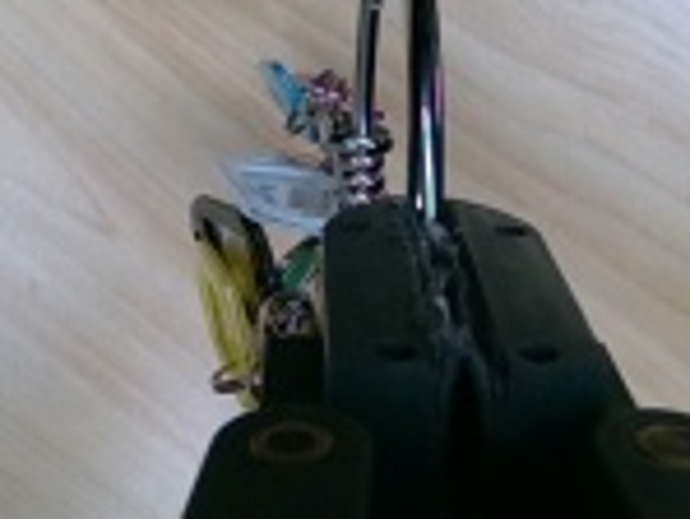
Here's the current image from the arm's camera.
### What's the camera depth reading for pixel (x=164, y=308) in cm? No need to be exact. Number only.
31

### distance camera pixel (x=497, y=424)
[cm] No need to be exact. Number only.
8

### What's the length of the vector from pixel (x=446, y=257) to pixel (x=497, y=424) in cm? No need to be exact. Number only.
4

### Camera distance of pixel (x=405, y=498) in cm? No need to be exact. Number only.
8

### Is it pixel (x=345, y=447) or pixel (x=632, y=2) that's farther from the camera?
pixel (x=632, y=2)

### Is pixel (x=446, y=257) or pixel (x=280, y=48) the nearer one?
pixel (x=446, y=257)

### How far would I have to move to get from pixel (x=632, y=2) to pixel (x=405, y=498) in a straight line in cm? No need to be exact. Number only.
26

